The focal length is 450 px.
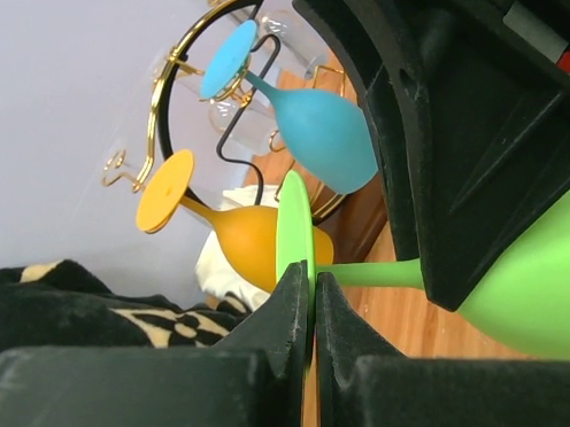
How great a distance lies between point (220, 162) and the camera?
882mm

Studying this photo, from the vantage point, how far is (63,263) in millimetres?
612

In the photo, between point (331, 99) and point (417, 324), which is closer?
point (331, 99)

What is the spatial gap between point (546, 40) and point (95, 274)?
699mm

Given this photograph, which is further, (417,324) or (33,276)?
(33,276)

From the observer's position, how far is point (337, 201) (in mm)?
595

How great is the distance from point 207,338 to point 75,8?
57.2 cm

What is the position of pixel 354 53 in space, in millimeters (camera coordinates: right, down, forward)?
(25, -57, 159)

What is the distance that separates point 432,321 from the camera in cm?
43.4

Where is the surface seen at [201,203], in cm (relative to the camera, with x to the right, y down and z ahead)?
(-7.2, -0.8, 39.7)

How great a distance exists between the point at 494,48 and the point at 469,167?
0.035 metres

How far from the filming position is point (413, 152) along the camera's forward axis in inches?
5.28

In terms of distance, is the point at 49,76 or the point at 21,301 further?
the point at 49,76

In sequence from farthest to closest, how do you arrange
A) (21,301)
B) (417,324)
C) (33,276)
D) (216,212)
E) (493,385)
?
1. (33,276)
2. (21,301)
3. (417,324)
4. (216,212)
5. (493,385)

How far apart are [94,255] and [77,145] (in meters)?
0.173

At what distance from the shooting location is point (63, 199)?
2.261 feet

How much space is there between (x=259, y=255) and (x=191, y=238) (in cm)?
44.4

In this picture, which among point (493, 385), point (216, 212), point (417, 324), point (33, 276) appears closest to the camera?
point (493, 385)

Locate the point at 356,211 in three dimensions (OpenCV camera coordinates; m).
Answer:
(0.092, -0.002, 0.567)

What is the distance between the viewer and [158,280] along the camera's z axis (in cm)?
76.6

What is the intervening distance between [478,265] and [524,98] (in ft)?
0.181

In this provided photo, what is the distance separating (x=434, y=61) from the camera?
12.2 cm

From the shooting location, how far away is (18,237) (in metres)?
0.644
